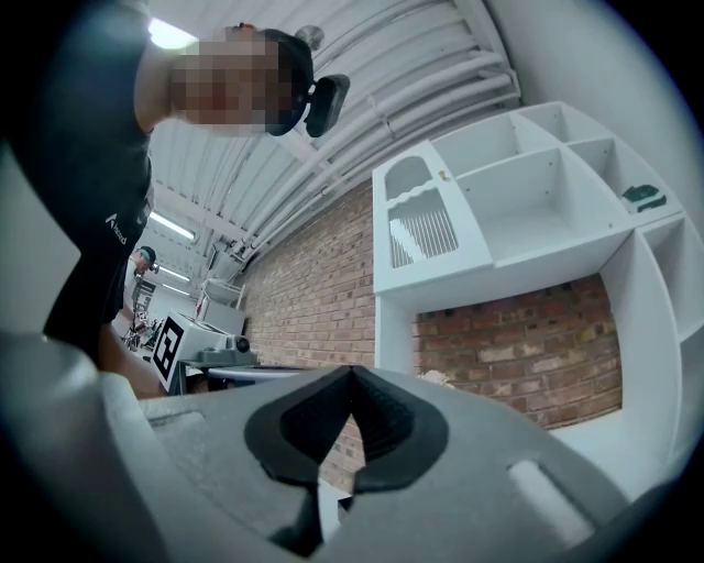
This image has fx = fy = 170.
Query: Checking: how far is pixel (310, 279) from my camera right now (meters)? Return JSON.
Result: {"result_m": 1.4}
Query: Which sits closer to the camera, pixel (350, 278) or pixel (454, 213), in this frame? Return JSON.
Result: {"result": "pixel (454, 213)"}
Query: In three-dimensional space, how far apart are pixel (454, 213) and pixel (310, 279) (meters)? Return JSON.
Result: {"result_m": 1.2}
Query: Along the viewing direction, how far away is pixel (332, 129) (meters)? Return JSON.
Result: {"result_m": 1.3}
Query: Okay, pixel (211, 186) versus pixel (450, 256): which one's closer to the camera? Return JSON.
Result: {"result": "pixel (450, 256)"}
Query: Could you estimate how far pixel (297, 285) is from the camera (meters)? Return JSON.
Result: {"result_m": 1.5}
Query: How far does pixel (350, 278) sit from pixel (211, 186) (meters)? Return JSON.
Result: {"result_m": 2.6}
